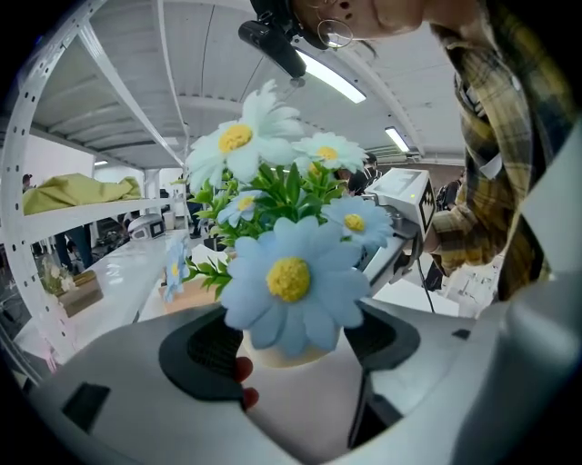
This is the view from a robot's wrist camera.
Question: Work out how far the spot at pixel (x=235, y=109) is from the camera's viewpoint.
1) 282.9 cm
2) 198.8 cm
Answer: 2

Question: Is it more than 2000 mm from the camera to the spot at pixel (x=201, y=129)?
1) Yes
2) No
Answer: 1

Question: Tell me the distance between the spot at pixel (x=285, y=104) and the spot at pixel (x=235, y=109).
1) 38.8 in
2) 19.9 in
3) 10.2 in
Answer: 1

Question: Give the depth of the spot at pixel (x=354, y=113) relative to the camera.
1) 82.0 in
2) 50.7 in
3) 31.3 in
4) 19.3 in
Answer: 1

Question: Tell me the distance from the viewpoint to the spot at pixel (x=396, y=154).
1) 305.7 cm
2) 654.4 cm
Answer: 1

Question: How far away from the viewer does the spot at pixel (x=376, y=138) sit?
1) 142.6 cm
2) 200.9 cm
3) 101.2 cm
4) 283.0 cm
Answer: 4

